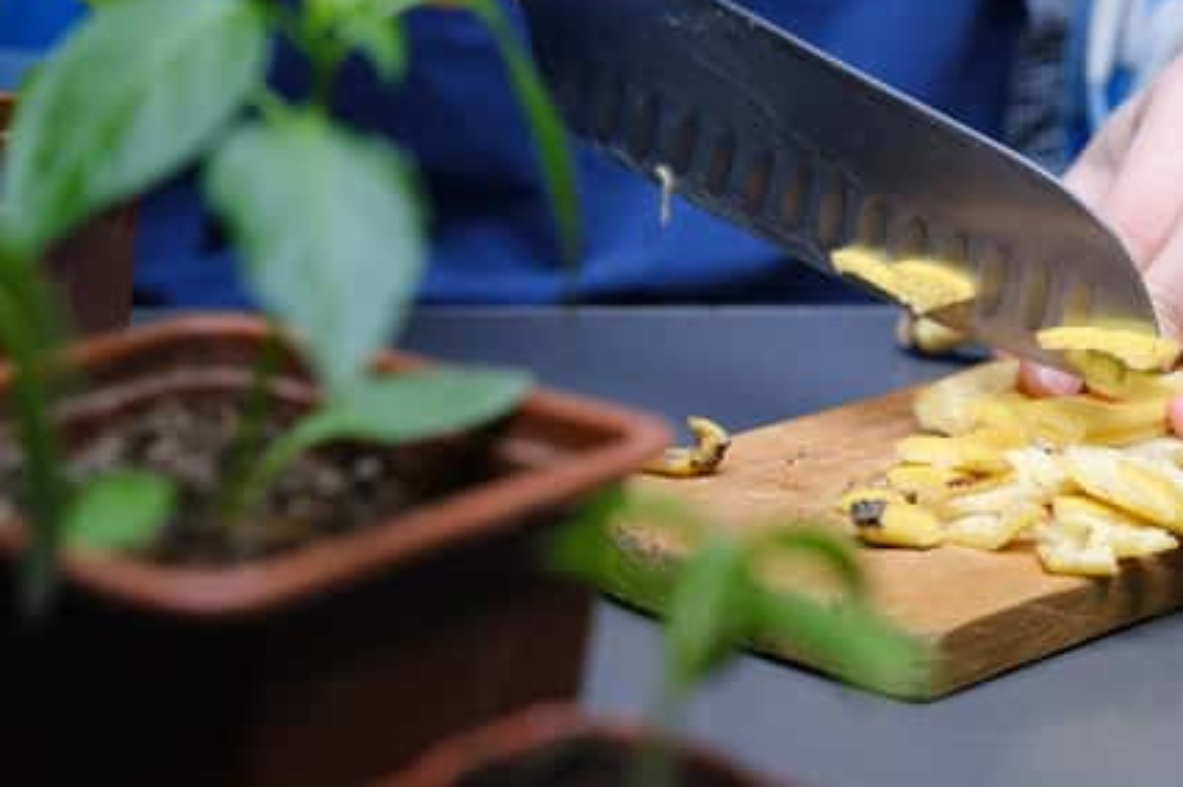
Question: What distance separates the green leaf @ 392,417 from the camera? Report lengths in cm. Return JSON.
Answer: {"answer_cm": 65.6}

